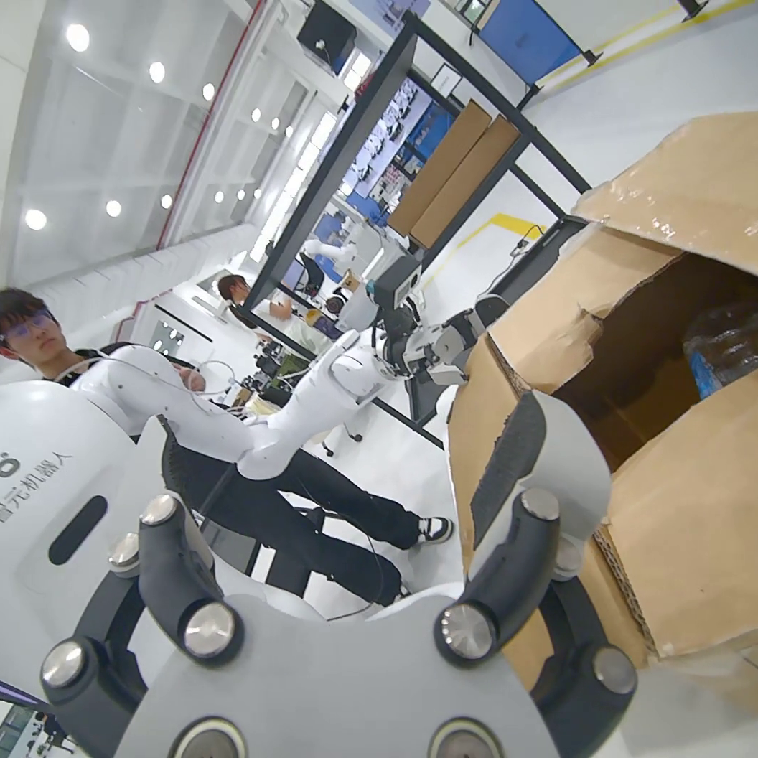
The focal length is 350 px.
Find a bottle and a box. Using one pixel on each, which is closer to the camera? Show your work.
Bottle: pixel (729, 340), depth ≈ 25.4 cm
Box: pixel (468, 127), depth ≈ 72.7 cm
Compare the depths: 25.4 < 72.7
Answer: bottle
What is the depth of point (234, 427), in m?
0.642
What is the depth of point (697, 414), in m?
0.169
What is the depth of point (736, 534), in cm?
11.8
